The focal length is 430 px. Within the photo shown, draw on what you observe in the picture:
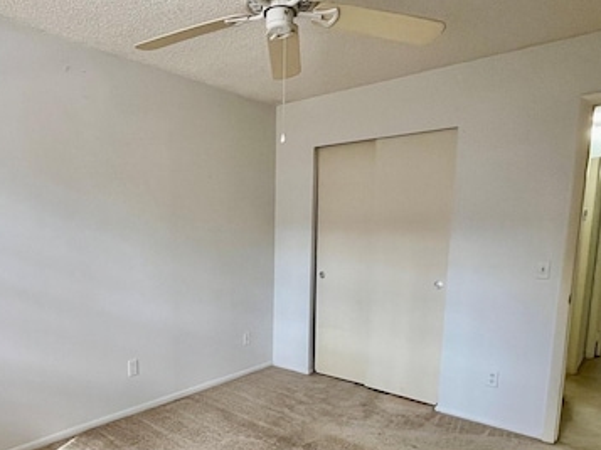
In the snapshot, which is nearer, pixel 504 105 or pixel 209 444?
pixel 209 444

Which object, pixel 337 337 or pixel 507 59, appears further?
pixel 337 337

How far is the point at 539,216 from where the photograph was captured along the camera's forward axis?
298cm

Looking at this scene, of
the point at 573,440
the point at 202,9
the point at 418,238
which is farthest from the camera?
the point at 418,238

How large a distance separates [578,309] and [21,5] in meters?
4.89

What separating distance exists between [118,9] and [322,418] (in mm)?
2803

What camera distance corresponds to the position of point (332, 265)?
401 centimetres

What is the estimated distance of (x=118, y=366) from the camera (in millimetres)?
2820

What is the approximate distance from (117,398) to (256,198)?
210cm

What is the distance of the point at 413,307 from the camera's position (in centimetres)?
353

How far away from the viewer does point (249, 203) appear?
13.0 feet

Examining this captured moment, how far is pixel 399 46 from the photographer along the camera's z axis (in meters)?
2.93

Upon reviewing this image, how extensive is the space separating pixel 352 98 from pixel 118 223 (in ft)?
6.96

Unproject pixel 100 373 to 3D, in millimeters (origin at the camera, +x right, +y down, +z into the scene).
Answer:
(-1381, 1018, 2705)

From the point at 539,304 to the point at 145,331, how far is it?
8.74ft

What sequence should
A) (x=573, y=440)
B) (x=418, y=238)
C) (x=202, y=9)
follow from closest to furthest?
(x=202, y=9)
(x=573, y=440)
(x=418, y=238)

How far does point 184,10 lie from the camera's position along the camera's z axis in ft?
7.74

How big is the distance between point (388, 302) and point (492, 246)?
36.1 inches

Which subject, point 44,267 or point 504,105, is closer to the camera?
point 44,267

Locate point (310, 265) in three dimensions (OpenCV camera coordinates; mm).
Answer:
(63, 407, 4057)

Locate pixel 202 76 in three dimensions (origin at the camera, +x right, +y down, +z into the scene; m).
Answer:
(-0.75, -1.06, 3.36)

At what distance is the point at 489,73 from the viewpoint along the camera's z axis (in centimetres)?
321

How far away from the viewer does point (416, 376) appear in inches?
136
